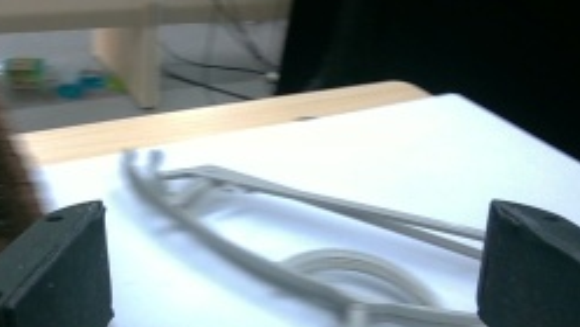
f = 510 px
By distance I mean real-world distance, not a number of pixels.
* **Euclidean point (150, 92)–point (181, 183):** 5.0ft
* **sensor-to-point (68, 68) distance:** 6.7ft
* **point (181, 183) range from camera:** 1.5ft
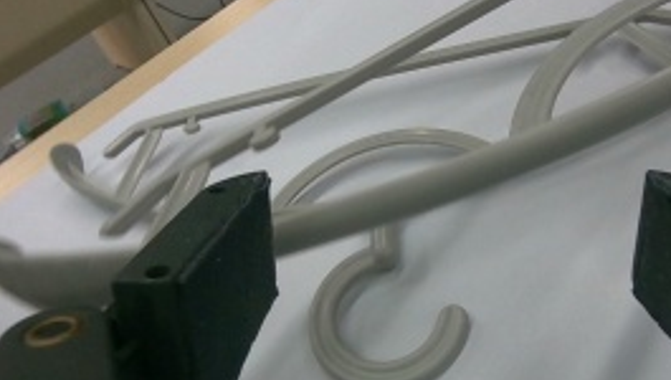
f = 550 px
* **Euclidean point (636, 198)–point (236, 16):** 1.4ft
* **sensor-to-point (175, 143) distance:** 1.2ft
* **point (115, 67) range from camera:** 7.1ft
